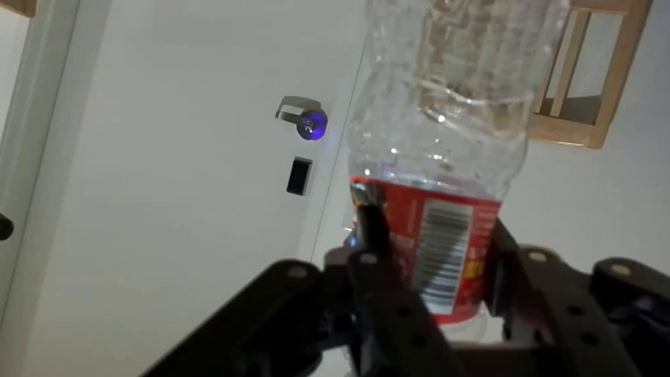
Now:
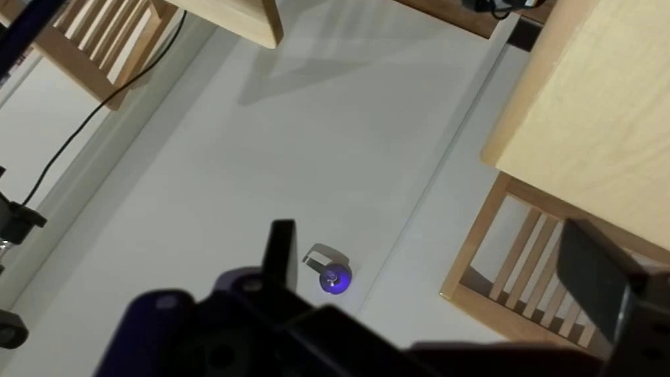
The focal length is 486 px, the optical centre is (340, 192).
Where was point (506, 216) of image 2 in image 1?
hidden
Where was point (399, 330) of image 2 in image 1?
hidden
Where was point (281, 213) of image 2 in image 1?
[240, 77]
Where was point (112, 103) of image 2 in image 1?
[26, 10]
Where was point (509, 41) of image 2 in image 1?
out of view
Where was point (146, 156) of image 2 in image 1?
[87, 59]
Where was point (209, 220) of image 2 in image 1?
[173, 104]
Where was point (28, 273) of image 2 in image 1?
[23, 204]
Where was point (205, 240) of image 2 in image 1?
[176, 125]
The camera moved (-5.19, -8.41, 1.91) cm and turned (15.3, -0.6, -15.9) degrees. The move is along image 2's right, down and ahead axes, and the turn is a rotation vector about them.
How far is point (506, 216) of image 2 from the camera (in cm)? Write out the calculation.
Match in image 1: hidden, so can't triangulate
Depth ≈ 144.1 cm
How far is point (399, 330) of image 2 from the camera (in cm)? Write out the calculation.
Match in image 1: hidden, so can't triangulate
Depth ≈ 136.9 cm
